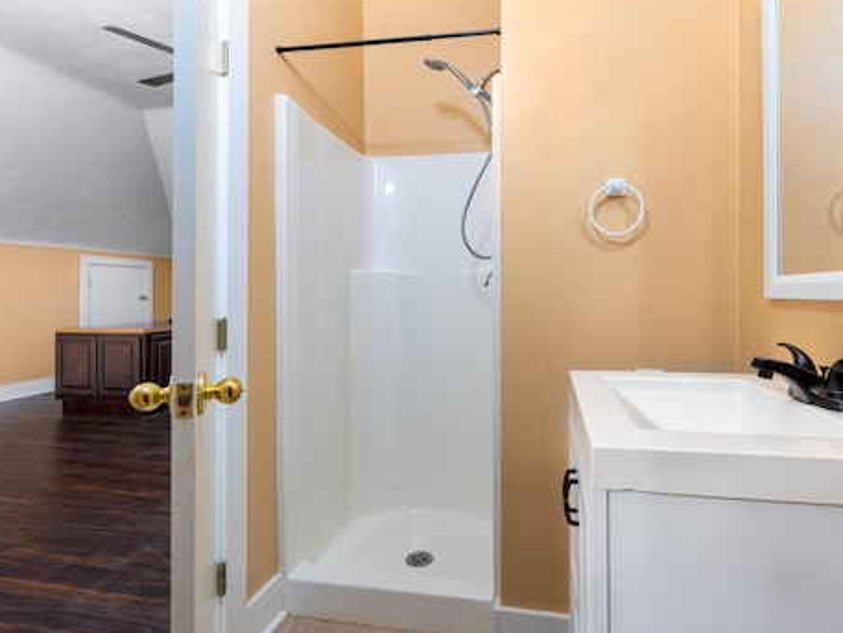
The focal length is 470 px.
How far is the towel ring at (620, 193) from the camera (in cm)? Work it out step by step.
Endpoints: (616, 178), (616, 242)
Actual span ≈ 19.5 cm
Apparent span = 242 - 178 = 64 px
Depth = focal length × actual span / apparent span = 470 × 19.5 / 64 = 143.2 cm
